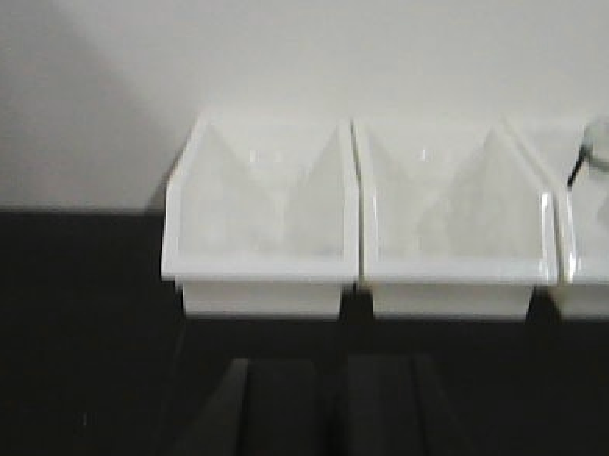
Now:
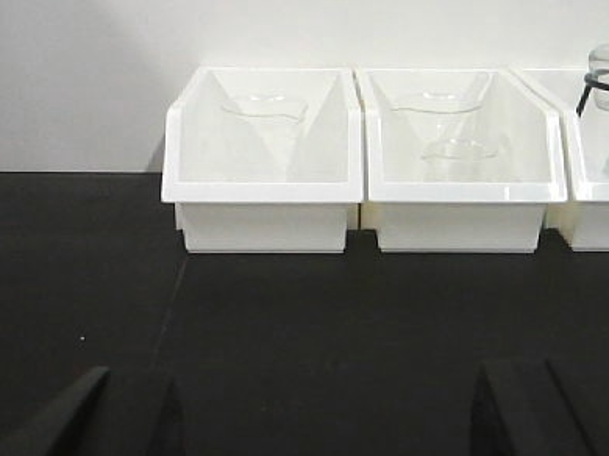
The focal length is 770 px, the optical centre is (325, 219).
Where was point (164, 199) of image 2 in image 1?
[164, 271]
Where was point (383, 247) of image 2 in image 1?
[377, 314]
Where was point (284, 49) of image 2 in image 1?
[284, 96]
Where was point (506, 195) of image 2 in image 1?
[497, 274]
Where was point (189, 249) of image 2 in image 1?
[188, 313]
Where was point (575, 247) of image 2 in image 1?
[564, 316]
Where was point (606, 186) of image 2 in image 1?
[595, 266]
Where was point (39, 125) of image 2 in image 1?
[40, 164]
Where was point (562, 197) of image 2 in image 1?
[552, 277]
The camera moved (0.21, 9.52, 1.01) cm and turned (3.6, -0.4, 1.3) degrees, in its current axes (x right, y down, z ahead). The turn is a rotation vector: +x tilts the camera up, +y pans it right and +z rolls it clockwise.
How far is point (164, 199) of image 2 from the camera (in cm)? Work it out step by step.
Match in image 1: (164, 271)
Lens distortion: small
Corrected for the turn = (164, 271) rotated by (-3.6, 0.4, -1.3) degrees = (170, 323)
Disparity in y = 323 - 199 = 124 px
Pixels from centre = 323 - 219 = 104 px
Depth = (focal length * move down - pixels from centre * move ahead) / disparity = (770 * 9.52 - 104 * 1.01) / 124 = (7330.4 - 105.04) / 124 = 7225.36 / 124 = 58.3 cm
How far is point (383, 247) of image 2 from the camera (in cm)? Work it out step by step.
Match in image 1: (377, 314)
Lens distortion: small
Corrected for the turn = (377, 314) rotated by (-3.6, 0.4, -1.3) degrees = (386, 362)
Disparity in y = 362 - 247 = 115 px
Pixels from centre = 362 - 219 = 143 px
Depth = (focal length * move down - pixels from centre * move ahead) / disparity = (770 * 9.52 - 143 * 1.01) / 115 = (7330.4 - 144.43) / 115 = 7185.97 / 115 = 62.5 cm
